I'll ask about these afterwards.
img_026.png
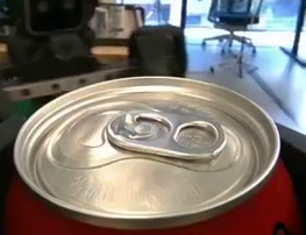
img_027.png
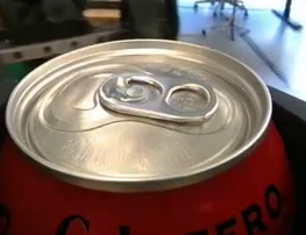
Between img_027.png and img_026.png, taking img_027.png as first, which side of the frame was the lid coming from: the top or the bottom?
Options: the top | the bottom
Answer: the top
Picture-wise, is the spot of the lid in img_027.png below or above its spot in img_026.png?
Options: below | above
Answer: above
